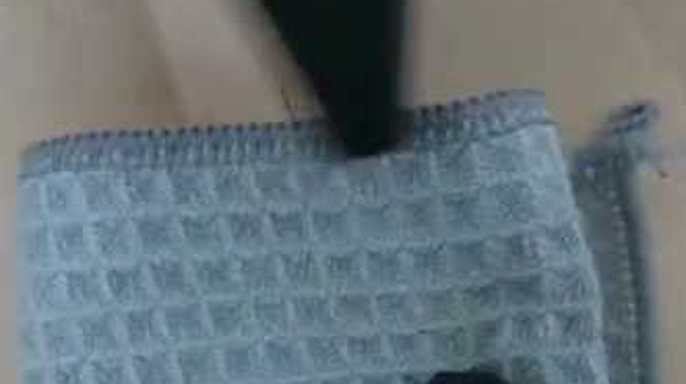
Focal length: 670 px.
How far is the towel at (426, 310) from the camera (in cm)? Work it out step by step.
Physical size ≈ 12.2 cm
Endpoints: (20, 351), (645, 288)
Apparent size = √((645 - 20)² + (351 - 288)²) = 628 px
Distance = focal length × physical size / apparent size = 670 × 12.2 / 628 = 13.0 cm
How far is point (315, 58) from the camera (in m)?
0.090
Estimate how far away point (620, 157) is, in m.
0.129
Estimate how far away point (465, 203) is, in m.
0.124
